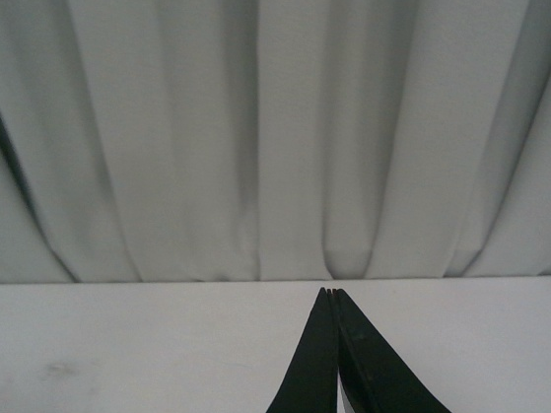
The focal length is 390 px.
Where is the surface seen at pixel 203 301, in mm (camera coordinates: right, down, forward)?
(-84, 110, 459)

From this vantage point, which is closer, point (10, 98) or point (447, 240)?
point (10, 98)

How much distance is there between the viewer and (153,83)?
317 mm

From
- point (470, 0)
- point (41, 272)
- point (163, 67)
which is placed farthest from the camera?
point (41, 272)

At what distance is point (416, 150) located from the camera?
13.45 inches

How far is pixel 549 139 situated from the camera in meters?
0.340

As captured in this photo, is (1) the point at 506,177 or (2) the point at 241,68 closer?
(2) the point at 241,68

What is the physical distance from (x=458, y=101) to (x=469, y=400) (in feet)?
0.858

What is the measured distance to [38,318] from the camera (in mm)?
442

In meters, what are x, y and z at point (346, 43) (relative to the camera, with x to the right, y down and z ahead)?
(0.057, -0.131, 0.315)

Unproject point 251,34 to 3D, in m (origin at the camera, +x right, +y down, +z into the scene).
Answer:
(-0.019, -0.138, 0.314)

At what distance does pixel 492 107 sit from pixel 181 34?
25.4cm

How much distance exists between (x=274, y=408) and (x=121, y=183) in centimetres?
35.0

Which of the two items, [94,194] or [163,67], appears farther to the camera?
[94,194]

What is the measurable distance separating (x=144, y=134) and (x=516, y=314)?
0.432 meters

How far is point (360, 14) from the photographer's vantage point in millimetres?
304

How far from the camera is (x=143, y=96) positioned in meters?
0.323

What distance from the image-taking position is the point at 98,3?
0.282 metres

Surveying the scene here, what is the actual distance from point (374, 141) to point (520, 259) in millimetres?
243

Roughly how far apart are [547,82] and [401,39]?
0.137 meters

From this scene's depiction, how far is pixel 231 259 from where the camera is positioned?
454 millimetres

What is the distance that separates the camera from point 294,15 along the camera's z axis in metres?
0.285

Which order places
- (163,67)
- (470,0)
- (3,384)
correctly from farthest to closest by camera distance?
1. (3,384)
2. (163,67)
3. (470,0)
